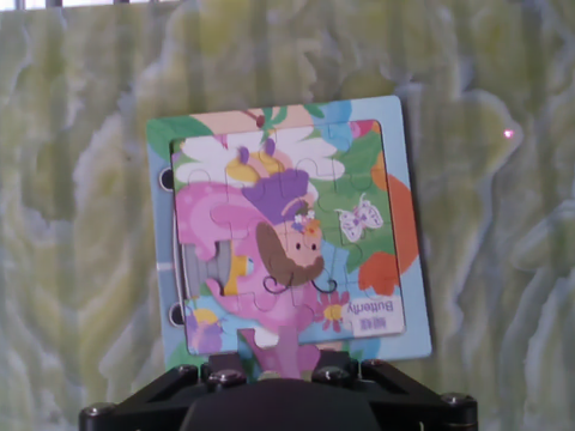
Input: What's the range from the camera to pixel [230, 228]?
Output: about 30.3 cm
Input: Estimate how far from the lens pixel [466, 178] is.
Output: about 31.1 cm
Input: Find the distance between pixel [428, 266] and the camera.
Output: about 30.7 cm
